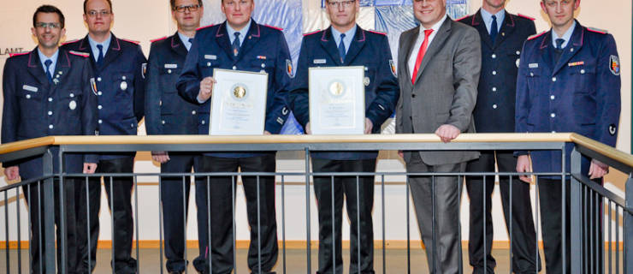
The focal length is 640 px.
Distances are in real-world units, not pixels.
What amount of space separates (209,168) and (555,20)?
6.96 ft

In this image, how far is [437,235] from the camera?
10.7 feet

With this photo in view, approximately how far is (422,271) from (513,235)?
0.78 m

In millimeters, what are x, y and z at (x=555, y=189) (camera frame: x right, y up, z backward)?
(1265, -278, -3377)

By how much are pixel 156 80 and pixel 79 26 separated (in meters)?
1.59

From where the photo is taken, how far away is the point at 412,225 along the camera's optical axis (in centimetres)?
523

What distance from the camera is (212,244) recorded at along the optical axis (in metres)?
3.74

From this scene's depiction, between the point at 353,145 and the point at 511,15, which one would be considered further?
the point at 511,15

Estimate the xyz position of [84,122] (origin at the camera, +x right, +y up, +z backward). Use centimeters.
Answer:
(-147, 9, -404)

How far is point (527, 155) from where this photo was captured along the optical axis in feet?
12.0

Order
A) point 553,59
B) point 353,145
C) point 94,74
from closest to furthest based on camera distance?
1. point 353,145
2. point 553,59
3. point 94,74

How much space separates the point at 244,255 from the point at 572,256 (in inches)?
112

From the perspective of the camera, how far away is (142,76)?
4.35 meters

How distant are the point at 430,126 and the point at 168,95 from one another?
69.4 inches

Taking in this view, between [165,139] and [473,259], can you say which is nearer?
[165,139]

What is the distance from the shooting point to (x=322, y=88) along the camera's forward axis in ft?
11.0

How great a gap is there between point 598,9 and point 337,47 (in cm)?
246

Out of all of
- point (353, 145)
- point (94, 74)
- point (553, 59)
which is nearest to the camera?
point (353, 145)

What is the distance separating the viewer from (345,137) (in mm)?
2920

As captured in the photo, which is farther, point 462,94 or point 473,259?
point 473,259

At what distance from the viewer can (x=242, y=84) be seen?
3.47m

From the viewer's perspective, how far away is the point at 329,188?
12.2 feet

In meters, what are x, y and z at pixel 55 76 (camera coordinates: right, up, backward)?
(-1.64, 0.38, -4.02)
